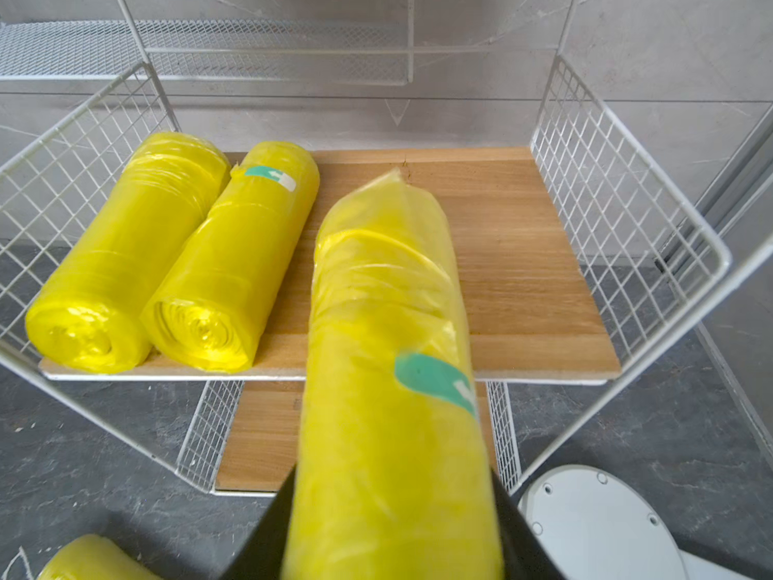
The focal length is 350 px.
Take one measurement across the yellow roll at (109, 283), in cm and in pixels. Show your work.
Real size ≈ 13.4 cm
Endpoints: (72, 367), (176, 133)
Size in pixels = √((176 − 72)² + (367 − 133)²) = 256 px
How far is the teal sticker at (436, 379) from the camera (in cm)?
8.5
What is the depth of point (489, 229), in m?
0.228
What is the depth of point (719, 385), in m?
0.426
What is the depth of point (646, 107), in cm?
40.6
